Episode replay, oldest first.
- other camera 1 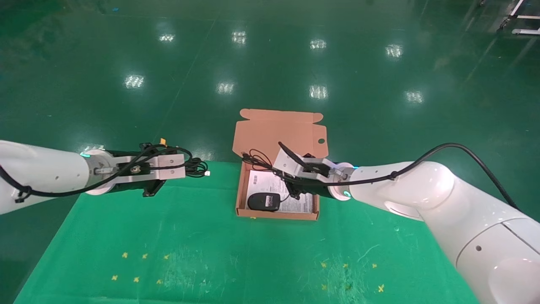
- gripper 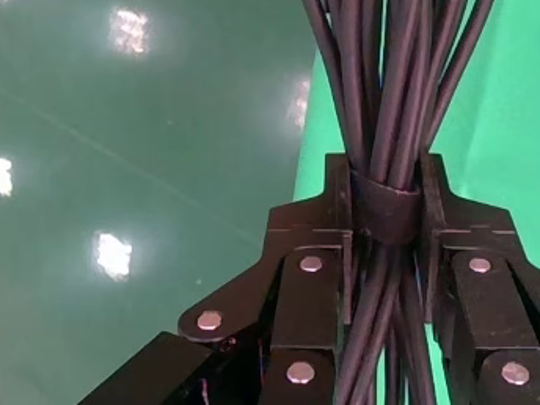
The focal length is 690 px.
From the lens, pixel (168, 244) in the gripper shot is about 0.54 m away.
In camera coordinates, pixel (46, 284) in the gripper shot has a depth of 0.68 m.
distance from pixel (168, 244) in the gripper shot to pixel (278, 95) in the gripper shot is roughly 0.17 m
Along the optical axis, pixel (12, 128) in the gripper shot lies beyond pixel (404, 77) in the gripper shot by 0.51 m.
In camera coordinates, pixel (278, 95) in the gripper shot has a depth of 0.43 m.
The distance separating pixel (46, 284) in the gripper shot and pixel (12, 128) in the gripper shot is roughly 0.15 m.
